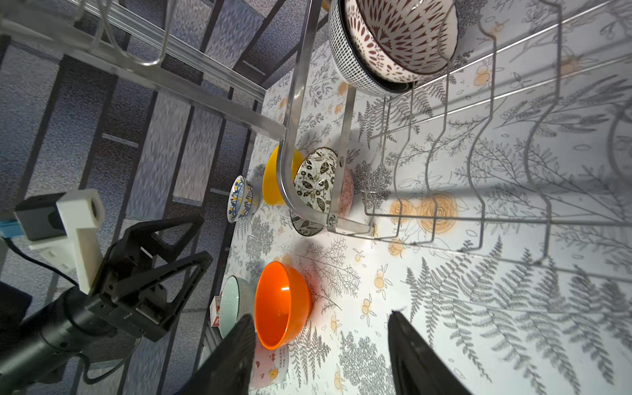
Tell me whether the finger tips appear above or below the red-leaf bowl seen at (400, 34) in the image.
The finger tips appear below the red-leaf bowl seen at (400, 34) in the image.
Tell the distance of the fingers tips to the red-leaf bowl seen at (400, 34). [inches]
10.3 in.
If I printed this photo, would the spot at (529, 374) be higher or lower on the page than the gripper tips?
The spot at (529, 374) is lower in the photo.
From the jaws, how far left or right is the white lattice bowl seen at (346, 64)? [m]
Around 0.022 m right.
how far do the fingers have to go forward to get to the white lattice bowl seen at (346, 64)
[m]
I'd say 0.164 m.
